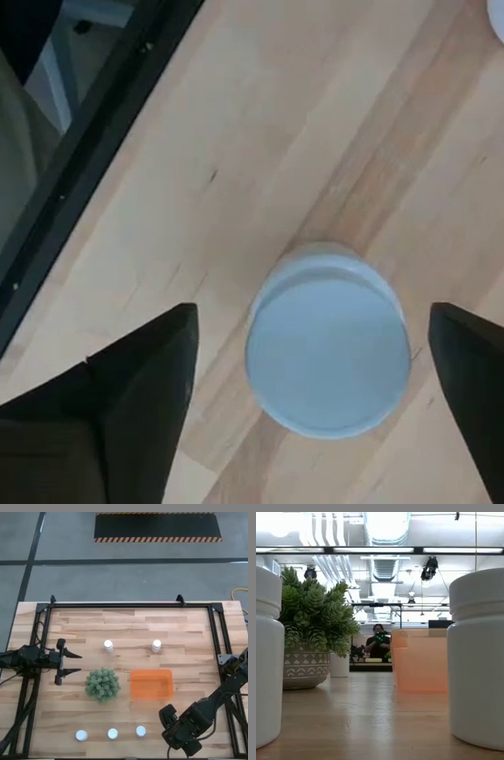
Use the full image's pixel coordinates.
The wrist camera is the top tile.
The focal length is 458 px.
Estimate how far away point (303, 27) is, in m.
0.160
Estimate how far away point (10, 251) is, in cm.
17.5
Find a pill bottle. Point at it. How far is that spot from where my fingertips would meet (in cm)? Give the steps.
Where the fingertips would meet: pixel (325, 328), depth ≈ 10.9 cm
Pill bottle: pixel (327, 358), depth ≈ 9.6 cm
Ahead = object depth - fingertip depth = 9.6 - 10.9 = -1.3 cm
Right of the fingertips ≈ -0.1 cm
Down from the fingertips ≈ 0.4 cm
Total distance = √(ahead² + right² + down²) = √((-1.3)² + (-0.1)² + 0.4²) = 1.4 cm
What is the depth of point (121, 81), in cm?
16.8
